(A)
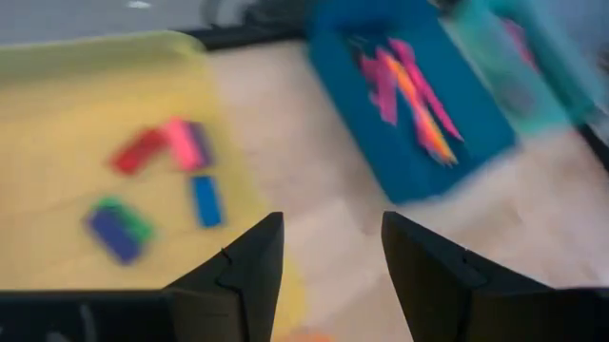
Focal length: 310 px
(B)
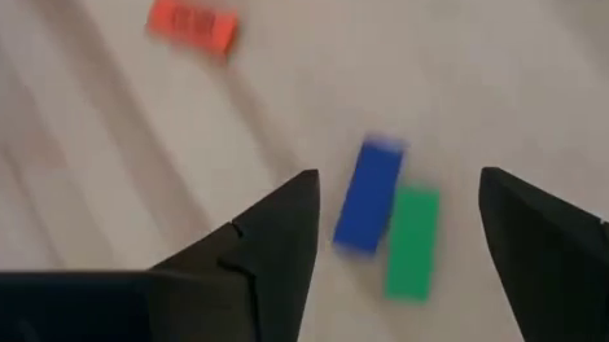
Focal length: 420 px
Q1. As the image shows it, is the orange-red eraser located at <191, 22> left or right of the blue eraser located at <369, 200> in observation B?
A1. Left

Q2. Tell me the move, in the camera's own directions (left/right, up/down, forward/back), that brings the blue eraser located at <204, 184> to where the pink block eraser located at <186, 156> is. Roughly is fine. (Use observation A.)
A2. Left by 1 cm, then up by 3 cm, then back by 0 cm

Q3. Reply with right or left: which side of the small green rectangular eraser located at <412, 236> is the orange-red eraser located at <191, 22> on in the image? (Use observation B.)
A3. Left

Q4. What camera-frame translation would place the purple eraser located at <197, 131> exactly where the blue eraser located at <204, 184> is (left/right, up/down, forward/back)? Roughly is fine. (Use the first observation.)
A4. Right by 1 cm, then down by 5 cm, then back by 2 cm

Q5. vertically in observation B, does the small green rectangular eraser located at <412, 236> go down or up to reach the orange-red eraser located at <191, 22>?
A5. Up

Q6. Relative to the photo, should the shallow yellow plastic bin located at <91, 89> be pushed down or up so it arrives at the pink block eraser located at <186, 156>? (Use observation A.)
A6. Down

